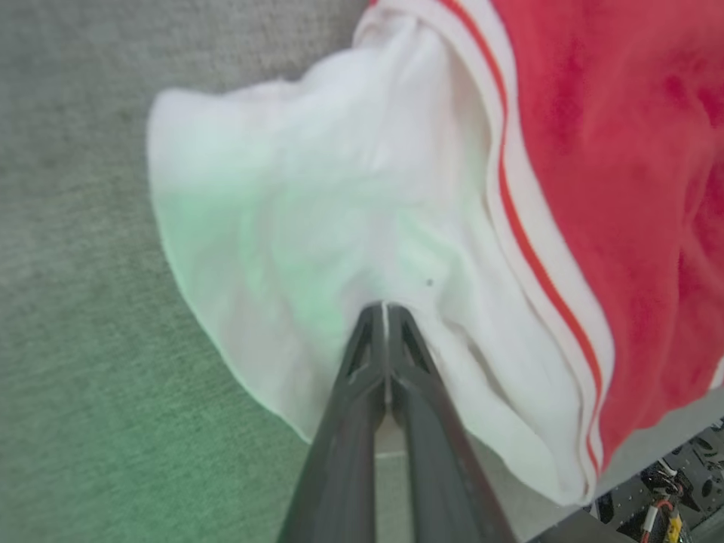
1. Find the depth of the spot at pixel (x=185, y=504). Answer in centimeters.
10.8 cm
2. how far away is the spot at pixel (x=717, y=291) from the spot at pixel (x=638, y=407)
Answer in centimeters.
6.5 cm
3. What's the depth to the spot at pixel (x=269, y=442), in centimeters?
11.0 cm
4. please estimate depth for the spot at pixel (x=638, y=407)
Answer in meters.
0.140 m
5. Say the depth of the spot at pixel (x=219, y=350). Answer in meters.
0.098 m
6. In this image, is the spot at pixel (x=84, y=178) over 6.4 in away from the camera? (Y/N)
N
